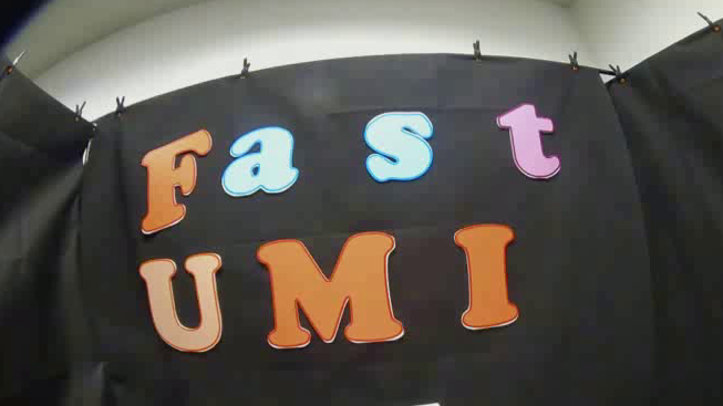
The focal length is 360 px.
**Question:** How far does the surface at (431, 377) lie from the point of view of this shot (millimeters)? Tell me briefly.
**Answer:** The surface at (431, 377) lies at roughly 767 mm from the camera.

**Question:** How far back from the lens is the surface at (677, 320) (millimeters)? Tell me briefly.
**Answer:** From the viewpoint of this photo, the surface at (677, 320) is 653 mm away.

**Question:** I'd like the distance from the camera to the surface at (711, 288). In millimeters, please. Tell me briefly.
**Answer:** In camera coordinates, the surface at (711, 288) has a depth of 570 mm.

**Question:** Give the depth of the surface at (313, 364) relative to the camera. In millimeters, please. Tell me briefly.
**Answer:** In camera coordinates, the surface at (313, 364) has a depth of 800 mm.

